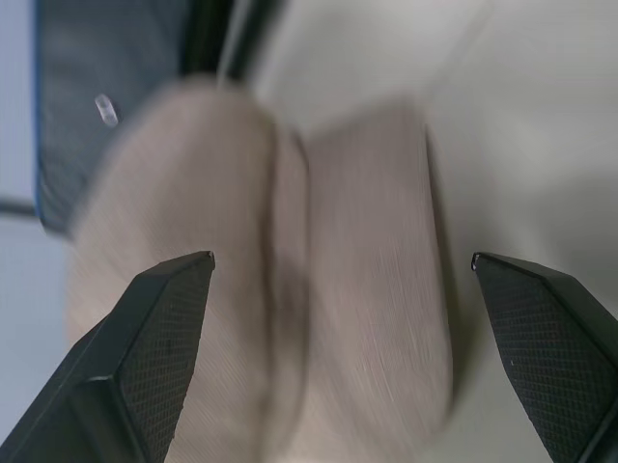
Say which is more distant from the camera: the spot at pixel (159,67) or the spot at pixel (586,336). Reply in plain English.
Of the two, the spot at pixel (159,67) and the spot at pixel (586,336), the farther is the spot at pixel (159,67).
What depth does the camera see the spot at pixel (527,353) at? Reply in plain English.
The spot at pixel (527,353) lies at roughly 0.081 meters from the camera.
Which sits further from the lens, the spot at pixel (591,303) or the spot at pixel (193,22)? Reply in plain English.
For the spot at pixel (193,22) versus the spot at pixel (591,303), the deeper object is the spot at pixel (193,22).
please estimate depth for the spot at pixel (182,374)
Reply in plain English.
From the look of it, the spot at pixel (182,374) is 0.083 meters from the camera.
Can you tell how far the spot at pixel (582,442) is from the camera? Reply in plain English.
The spot at pixel (582,442) appears at a camera distance of 0.065 meters.
Length of the straight line joining the spot at pixel (159,67) and the spot at pixel (527,353)? Reply in plain English.
The straight-line distance between the spot at pixel (159,67) and the spot at pixel (527,353) is 0.328 meters.
